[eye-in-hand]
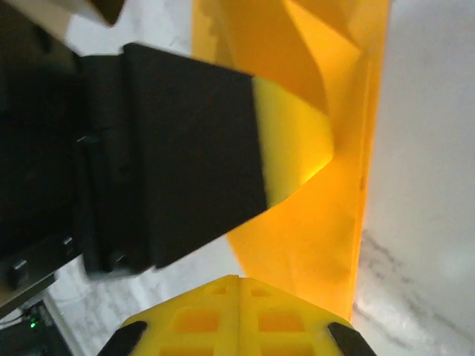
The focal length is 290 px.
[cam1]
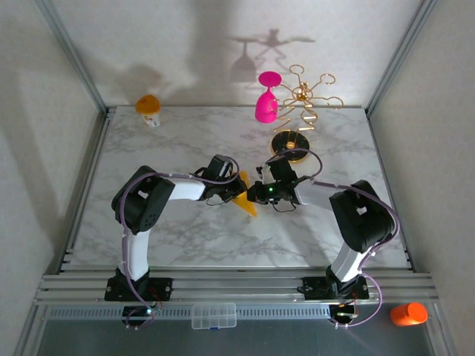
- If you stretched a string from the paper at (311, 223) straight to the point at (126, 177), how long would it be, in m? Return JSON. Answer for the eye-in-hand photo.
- {"answer_m": 0.070}
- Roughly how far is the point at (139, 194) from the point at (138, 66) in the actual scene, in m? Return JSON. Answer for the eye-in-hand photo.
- {"answer_m": 0.032}
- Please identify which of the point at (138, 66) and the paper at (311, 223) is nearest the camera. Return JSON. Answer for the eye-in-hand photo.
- {"answer": "point at (138, 66)"}
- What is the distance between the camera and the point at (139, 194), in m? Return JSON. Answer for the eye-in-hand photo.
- {"answer_m": 0.077}
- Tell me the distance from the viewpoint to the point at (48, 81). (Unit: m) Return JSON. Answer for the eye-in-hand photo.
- {"answer_m": 0.068}
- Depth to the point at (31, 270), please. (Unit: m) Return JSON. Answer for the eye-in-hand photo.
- {"answer_m": 0.067}
